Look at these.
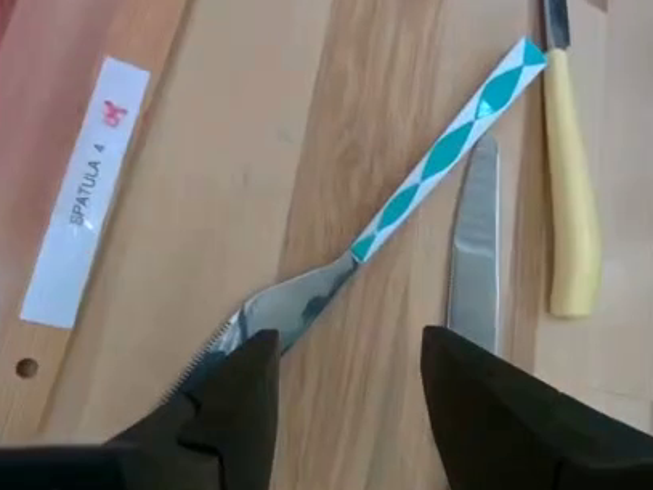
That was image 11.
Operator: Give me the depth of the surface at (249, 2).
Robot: 17.2 cm.
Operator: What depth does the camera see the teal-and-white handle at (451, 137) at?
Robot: 19.0 cm.
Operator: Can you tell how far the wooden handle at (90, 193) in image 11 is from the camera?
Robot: 14.1 cm.
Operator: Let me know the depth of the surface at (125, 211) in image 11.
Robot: 14.4 cm.
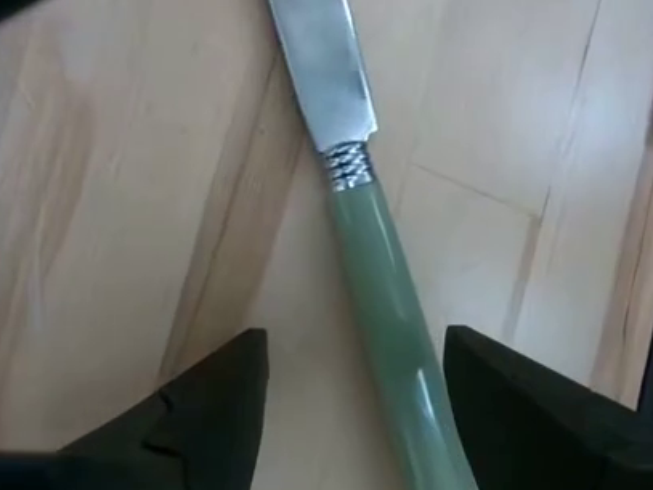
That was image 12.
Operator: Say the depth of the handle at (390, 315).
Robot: 11.7 cm.
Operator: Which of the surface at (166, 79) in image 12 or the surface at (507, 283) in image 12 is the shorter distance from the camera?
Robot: The surface at (166, 79) in image 12.
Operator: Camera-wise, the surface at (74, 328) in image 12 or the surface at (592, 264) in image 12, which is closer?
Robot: The surface at (74, 328) in image 12.
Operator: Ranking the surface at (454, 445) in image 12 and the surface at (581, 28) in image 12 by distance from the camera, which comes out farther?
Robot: The surface at (581, 28) in image 12.
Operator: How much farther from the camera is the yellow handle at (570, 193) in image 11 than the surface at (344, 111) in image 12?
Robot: 9.7 cm.
